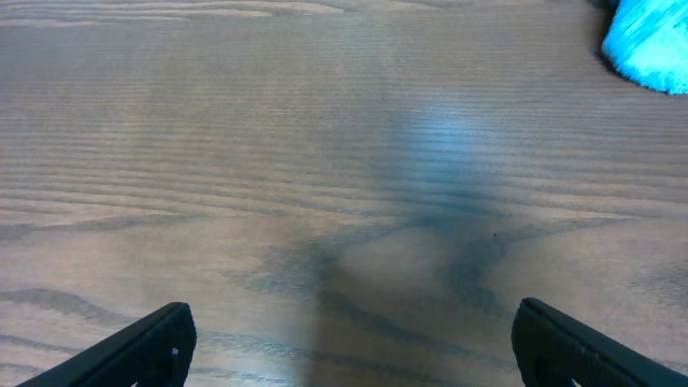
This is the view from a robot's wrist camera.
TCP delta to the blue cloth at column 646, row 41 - right: 186 mm; up: 63 mm; forward: 164 mm
